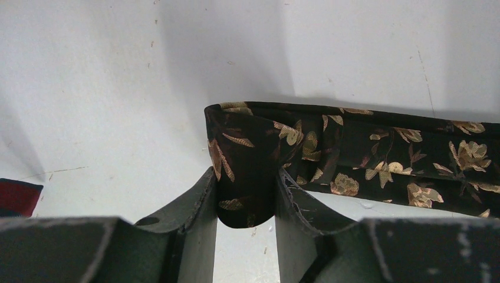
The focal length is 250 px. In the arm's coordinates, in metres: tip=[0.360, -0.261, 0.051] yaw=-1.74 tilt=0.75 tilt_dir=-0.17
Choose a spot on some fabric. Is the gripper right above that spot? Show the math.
Fabric: pixel (394, 158)
Spot straight below the gripper: (247, 172)
Gap right in the picture: about 0.104 m
Gap up in the picture: about 0.002 m
Picture right, in the arm's axes = (cos(yaw), sin(yaw)) = (cos(-1.74), sin(-1.74)) = (-0.168, -0.986)
Picture up, in the arm's axes = (-sin(yaw), cos(yaw)) = (0.986, -0.168)
Move = gap right * picture right + gap up * picture up = 0.104 * (-0.168, -0.986) + 0.002 * (0.986, -0.168) = (-0.016, -0.103) m
New position = tip + move = (0.360, -0.261) + (-0.016, -0.103) = (0.344, -0.364) m
Distance to move = sqrt((-0.016)^2 + (-0.103)^2) = 0.104 m
Lined up (within 0.02 m)? 0.104 >= 0.02, so no
